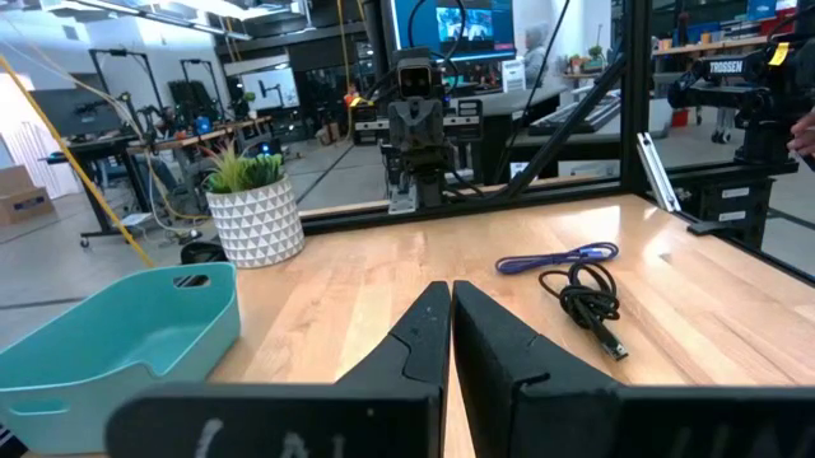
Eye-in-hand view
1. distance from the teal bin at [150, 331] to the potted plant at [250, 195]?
Somewhere around 23.0 centimeters.
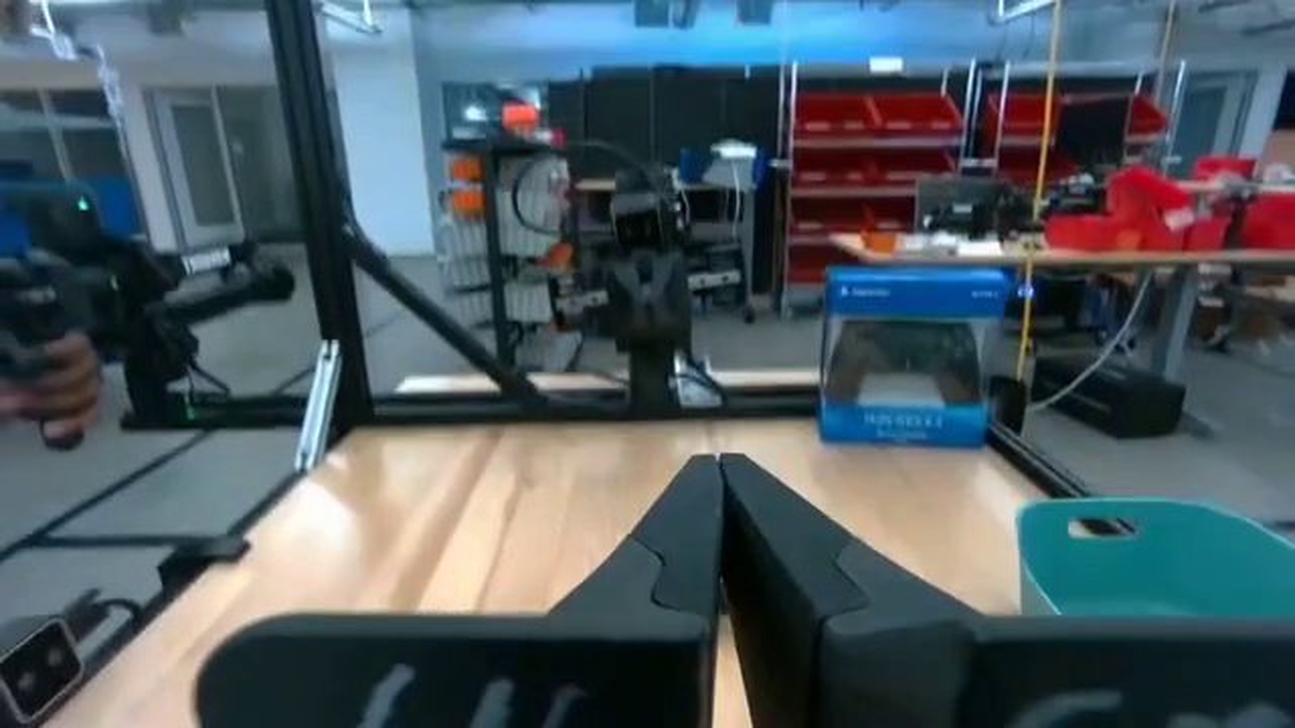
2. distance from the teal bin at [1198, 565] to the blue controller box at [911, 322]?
Somewhere around 30.7 centimeters.
